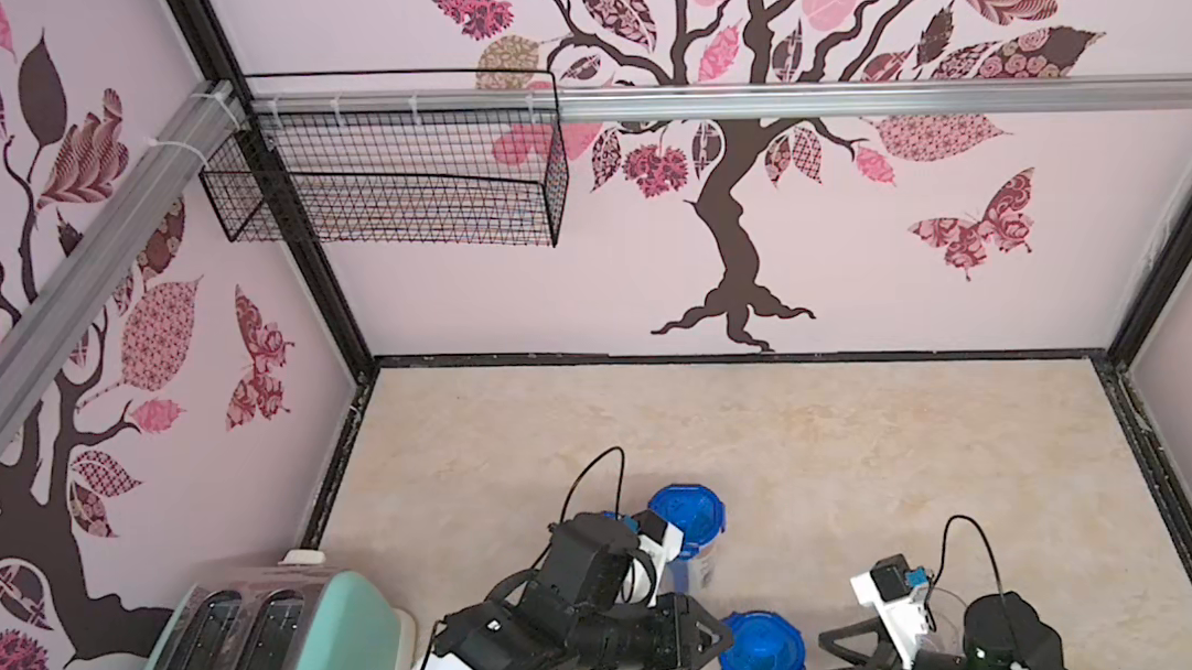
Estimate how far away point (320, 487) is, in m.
1.15
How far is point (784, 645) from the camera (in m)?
0.79
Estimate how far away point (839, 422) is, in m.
1.16
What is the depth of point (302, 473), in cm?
106.0
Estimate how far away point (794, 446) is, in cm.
113.7
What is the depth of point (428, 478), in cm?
110.2
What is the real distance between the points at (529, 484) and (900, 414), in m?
0.54
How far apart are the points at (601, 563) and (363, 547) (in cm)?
56.3
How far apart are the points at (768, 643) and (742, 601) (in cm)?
18.1
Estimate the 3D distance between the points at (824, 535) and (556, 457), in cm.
38.4
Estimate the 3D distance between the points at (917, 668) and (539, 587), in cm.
33.4
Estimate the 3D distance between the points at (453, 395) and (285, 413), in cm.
22.9
